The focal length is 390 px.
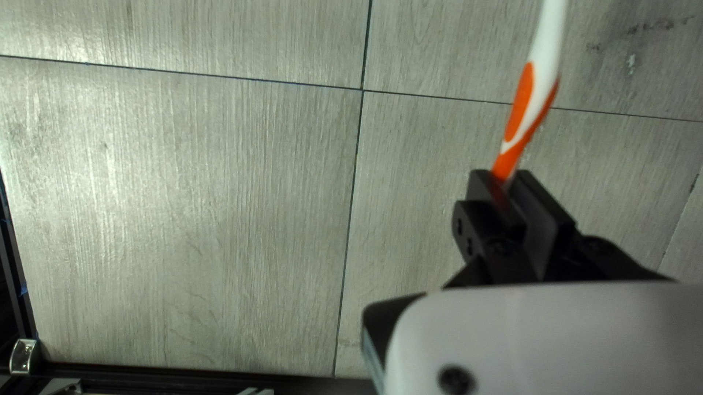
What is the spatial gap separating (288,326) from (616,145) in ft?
1.14

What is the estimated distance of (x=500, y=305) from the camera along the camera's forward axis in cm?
8.0

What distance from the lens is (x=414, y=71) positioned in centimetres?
31.8

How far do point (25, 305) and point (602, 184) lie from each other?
56.3 cm

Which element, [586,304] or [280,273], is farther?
[280,273]

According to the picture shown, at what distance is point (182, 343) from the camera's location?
1.348 feet

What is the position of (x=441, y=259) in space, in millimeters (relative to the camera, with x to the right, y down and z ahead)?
(91, 62, 381)

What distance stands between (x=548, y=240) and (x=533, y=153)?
246 mm

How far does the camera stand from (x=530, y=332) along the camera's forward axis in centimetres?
7.4

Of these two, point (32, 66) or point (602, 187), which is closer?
point (32, 66)

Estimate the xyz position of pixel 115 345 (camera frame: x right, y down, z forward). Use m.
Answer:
(-0.240, 0.155, 0.410)

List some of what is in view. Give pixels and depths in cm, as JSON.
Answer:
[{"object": "toothbrush", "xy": [538, 80], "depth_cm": 11.7}]

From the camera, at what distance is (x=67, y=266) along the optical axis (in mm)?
376

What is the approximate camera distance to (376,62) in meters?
0.32

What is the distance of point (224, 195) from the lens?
354 millimetres

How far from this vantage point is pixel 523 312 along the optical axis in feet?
0.26

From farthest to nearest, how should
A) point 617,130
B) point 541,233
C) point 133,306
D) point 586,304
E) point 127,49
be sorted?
1. point 133,306
2. point 617,130
3. point 127,49
4. point 541,233
5. point 586,304

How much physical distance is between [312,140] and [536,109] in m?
0.23
